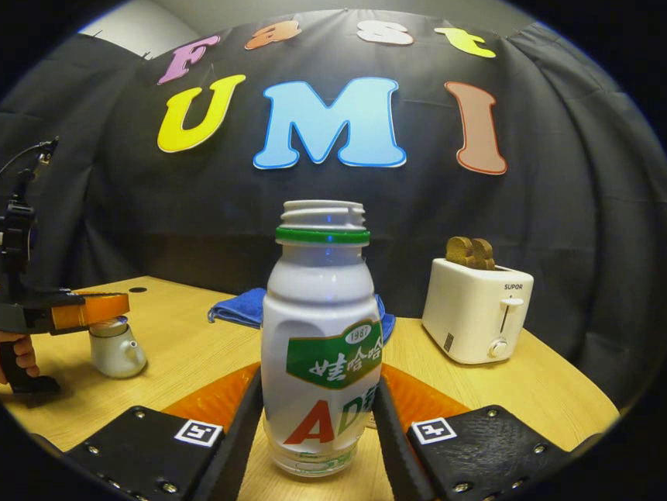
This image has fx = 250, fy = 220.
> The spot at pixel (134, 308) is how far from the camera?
Approximately 0.418 m.
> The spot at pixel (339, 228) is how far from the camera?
Approximately 0.087 m.
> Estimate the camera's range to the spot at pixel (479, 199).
Approximately 0.482 m.
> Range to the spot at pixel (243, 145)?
Approximately 0.540 m.
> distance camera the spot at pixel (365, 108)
Approximately 0.493 m.
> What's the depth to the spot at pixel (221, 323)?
Approximately 0.430 m.
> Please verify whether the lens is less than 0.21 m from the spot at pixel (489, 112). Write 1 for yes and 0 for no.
0
